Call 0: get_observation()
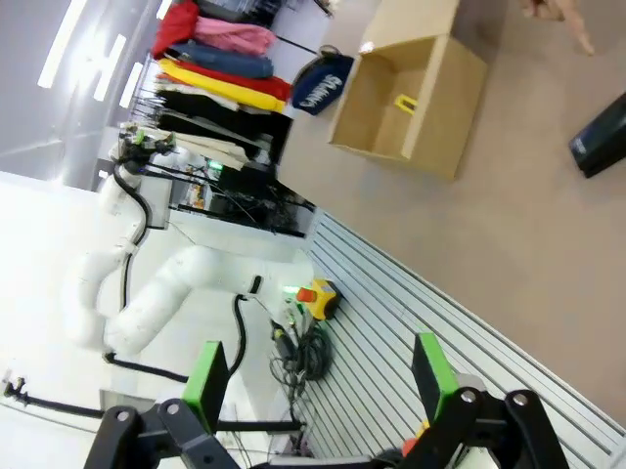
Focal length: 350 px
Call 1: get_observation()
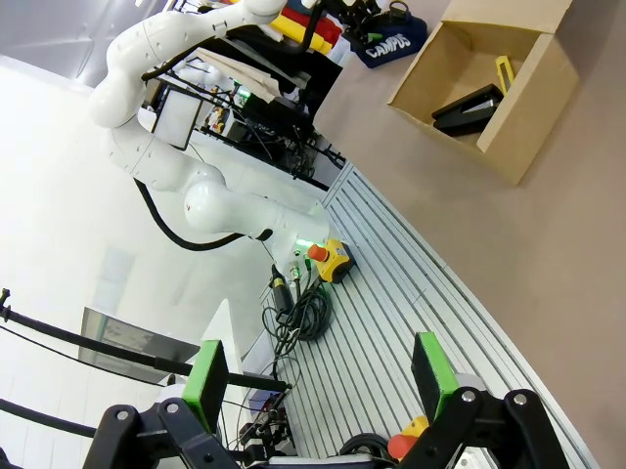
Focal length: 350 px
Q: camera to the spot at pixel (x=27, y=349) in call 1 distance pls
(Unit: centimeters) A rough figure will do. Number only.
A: 135
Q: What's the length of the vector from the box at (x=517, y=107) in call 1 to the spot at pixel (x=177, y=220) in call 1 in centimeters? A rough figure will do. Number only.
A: 183
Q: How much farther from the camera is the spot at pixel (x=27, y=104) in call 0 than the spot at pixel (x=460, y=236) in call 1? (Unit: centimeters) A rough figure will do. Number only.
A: 166
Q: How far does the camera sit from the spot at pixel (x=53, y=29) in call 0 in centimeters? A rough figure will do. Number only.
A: 200
